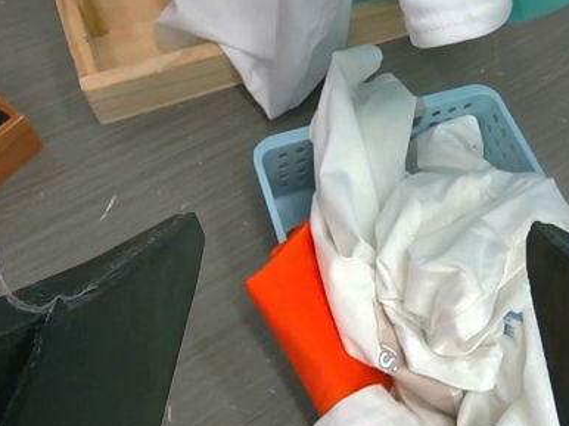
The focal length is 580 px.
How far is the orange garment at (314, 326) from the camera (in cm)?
34.9
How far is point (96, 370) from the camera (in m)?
0.09
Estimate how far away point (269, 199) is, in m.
0.41
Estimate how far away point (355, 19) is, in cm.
55.2
